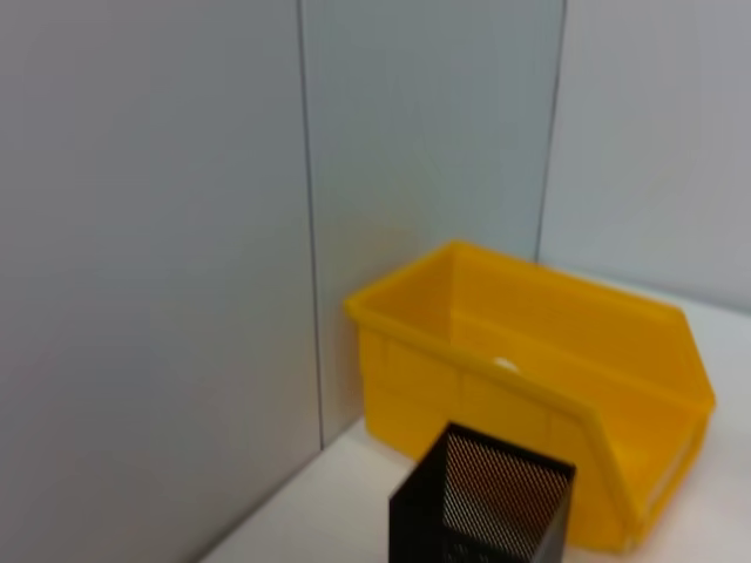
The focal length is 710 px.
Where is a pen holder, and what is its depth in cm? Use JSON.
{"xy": [488, 504], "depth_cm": 40.5}
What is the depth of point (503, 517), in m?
0.402
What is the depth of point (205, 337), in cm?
40.4
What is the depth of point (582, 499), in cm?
43.2
